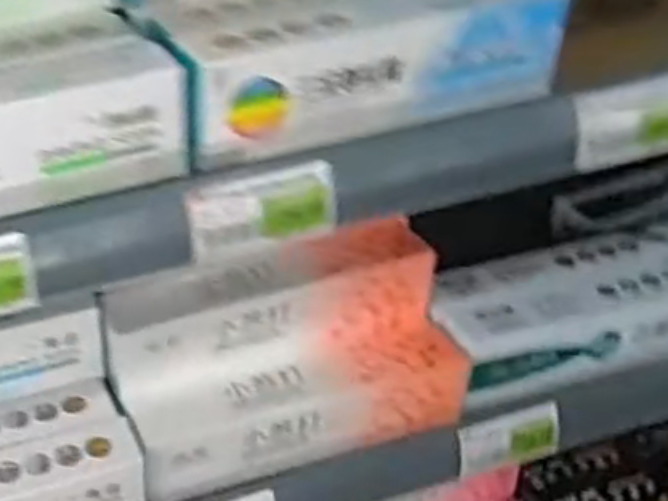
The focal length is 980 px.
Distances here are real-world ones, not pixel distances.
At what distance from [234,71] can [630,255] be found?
0.43 m

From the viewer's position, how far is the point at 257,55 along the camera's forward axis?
1.630 ft

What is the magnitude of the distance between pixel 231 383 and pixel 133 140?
0.755 ft

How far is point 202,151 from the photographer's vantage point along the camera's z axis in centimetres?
50.4

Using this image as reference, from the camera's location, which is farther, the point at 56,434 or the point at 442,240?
the point at 442,240

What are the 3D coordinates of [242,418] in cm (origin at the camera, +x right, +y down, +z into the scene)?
(-6.2, 11.1, 64.9)

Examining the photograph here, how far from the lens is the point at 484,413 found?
74.6 cm

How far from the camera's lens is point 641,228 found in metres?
0.86

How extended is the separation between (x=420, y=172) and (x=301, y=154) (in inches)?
4.30

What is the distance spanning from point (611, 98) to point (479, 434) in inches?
10.11

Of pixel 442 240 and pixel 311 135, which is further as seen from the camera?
pixel 442 240

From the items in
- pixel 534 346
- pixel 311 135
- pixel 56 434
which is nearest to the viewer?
pixel 311 135

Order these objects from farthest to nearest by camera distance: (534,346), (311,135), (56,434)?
1. (534,346)
2. (56,434)
3. (311,135)

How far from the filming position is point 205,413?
2.105 ft

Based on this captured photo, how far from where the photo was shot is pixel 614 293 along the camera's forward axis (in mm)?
770

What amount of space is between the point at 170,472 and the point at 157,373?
0.211 feet

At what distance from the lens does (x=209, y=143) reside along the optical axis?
0.50 m

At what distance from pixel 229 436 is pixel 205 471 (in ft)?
0.09

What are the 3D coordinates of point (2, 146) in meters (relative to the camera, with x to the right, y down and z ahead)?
(-0.156, -0.050, 0.445)

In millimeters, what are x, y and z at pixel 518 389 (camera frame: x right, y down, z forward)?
(124, 100, 749)

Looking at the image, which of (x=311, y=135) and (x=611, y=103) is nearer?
(x=311, y=135)

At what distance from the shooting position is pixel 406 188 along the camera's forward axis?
2.038 feet

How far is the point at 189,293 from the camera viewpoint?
2.121 feet
